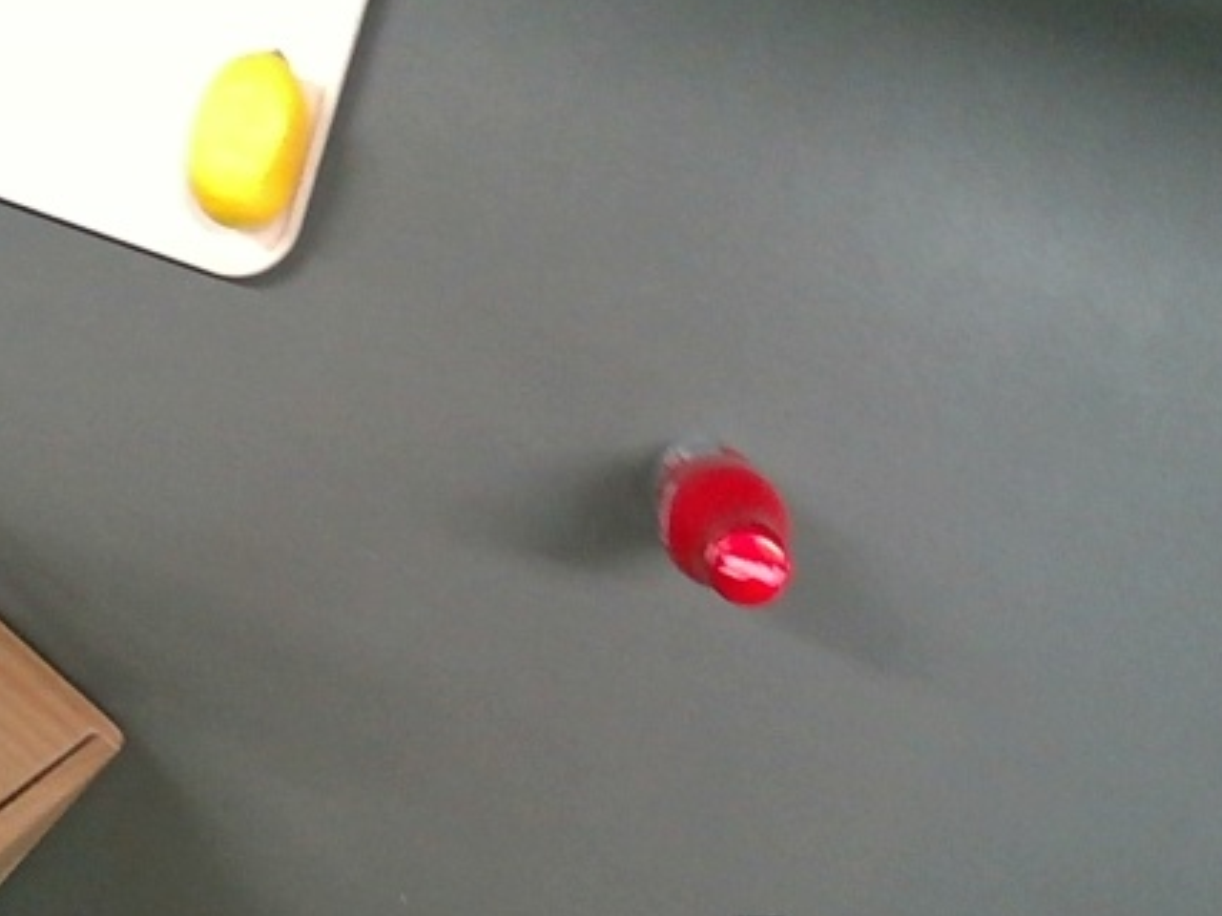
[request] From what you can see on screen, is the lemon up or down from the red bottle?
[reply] up
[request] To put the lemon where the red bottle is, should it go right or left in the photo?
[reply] right
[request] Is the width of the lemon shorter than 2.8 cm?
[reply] no
